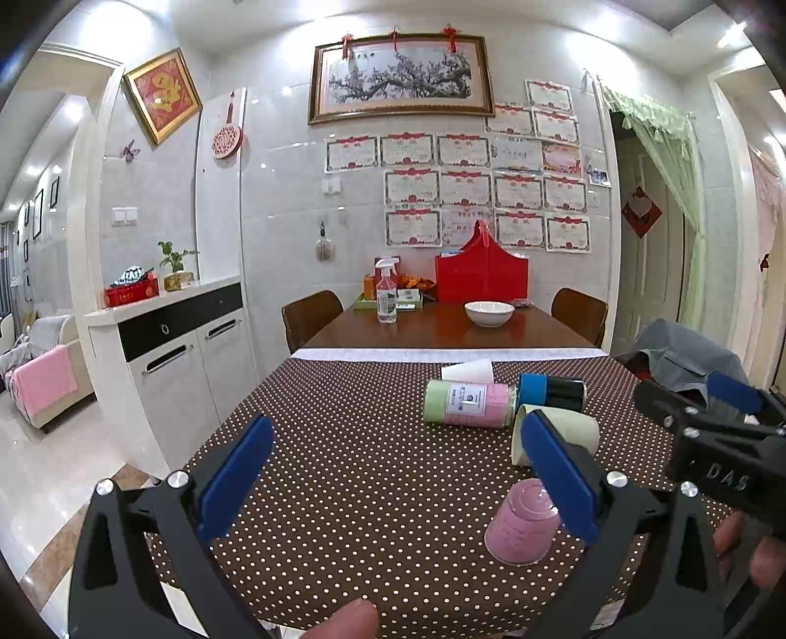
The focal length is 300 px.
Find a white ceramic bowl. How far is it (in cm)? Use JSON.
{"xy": [487, 313], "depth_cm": 91.0}
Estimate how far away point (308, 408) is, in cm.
49.7
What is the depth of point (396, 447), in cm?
39.9
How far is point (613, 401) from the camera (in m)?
0.443
